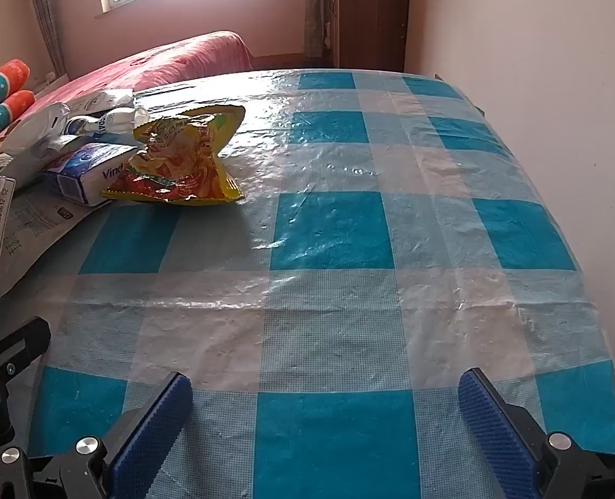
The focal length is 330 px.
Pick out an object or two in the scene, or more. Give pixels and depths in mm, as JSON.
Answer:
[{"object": "blue-and-white checked plastic cloth", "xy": [336, 304], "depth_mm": 133}, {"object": "snack bag", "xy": [182, 157], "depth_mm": 183}]

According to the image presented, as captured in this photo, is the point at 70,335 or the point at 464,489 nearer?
the point at 464,489

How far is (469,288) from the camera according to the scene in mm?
134

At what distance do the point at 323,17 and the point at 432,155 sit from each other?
2395 millimetres

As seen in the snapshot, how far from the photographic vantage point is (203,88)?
32.4cm

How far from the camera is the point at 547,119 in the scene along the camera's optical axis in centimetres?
42.9

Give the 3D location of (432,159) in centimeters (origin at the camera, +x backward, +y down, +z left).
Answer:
(-20.4, -6.3, -8.4)

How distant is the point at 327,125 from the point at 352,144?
0.036 meters

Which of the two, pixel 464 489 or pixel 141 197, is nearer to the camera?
pixel 464 489

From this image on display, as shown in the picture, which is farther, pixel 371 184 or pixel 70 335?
pixel 371 184

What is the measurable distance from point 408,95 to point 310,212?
199 mm

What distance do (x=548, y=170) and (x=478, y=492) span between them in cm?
56.9

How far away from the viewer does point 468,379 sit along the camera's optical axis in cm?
9.6

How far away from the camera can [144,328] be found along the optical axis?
5.08 inches

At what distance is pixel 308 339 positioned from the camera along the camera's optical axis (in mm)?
123

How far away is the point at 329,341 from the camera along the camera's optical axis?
122 mm

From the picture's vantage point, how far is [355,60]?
1.335 metres

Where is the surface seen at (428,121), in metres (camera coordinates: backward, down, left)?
(-0.244, -0.109, -0.098)
